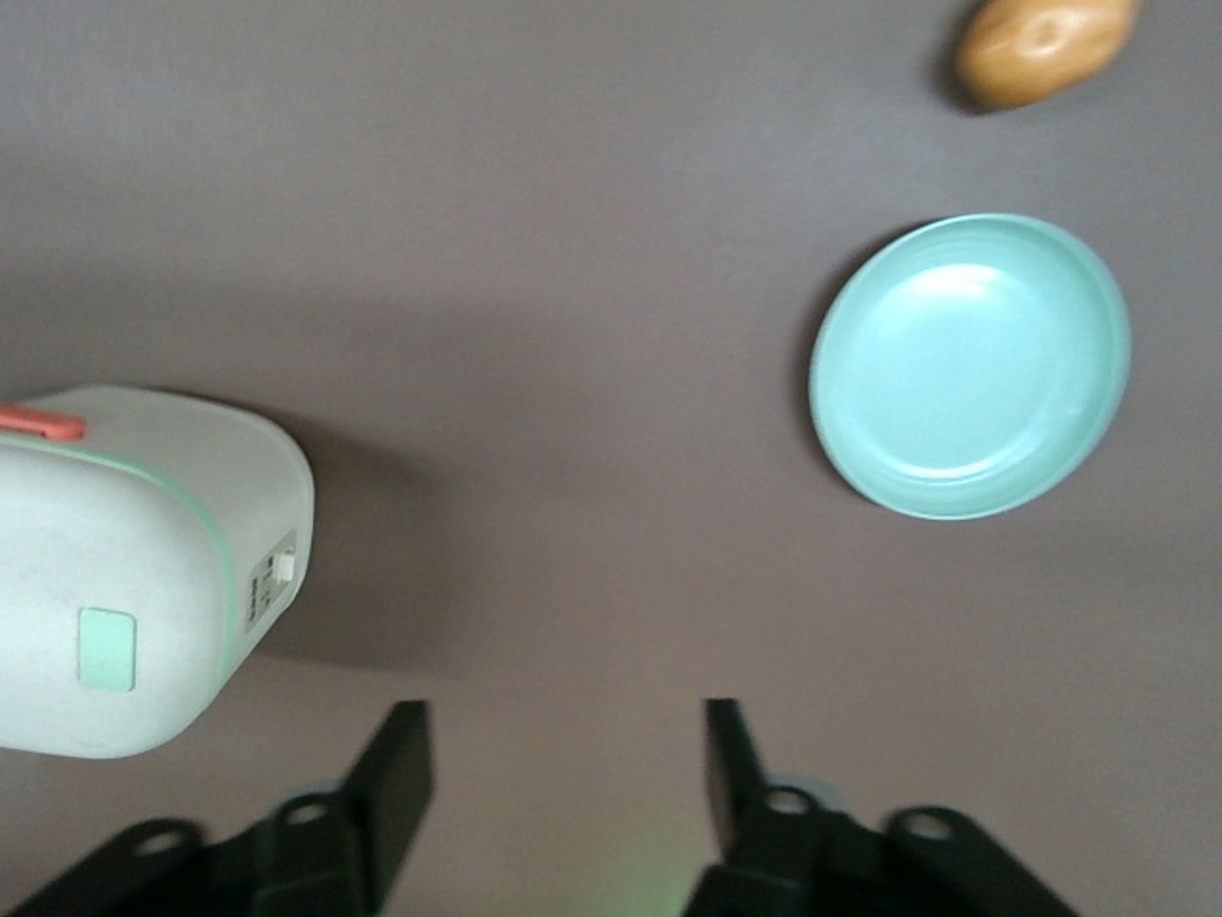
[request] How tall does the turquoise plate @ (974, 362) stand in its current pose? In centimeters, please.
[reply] 2.0
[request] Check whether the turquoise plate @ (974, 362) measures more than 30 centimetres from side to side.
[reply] no
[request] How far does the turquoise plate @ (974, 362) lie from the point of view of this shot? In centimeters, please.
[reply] 47.9
